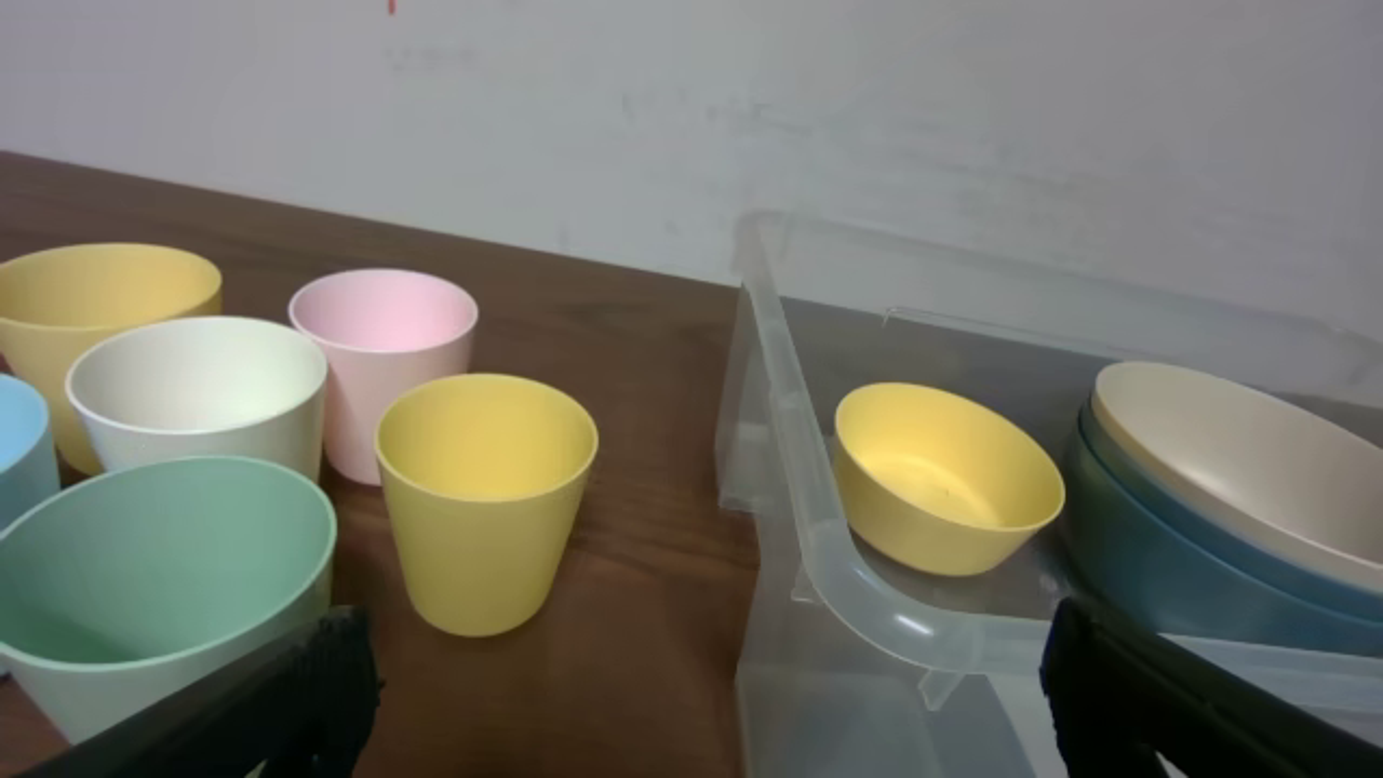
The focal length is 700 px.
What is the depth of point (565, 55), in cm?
52.1
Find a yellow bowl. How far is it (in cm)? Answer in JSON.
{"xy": [947, 478], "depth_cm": 40.9}
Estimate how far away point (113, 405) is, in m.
0.255
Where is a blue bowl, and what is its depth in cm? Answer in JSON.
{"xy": [1146, 569], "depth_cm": 32.2}
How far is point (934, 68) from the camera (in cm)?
52.7
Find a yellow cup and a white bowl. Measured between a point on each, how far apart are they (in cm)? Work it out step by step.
Yellow cup: at (487, 439), depth ≈ 29.2 cm
White bowl: at (1265, 467), depth ≈ 39.2 cm
Gap across the image ≈ 40.9 cm
Depth gap = 39.2 - 29.2 = 10.0 cm
Distance = √(gap across the image² + depth gap²) = √(40.9² + 10.0²) = 42.1 cm
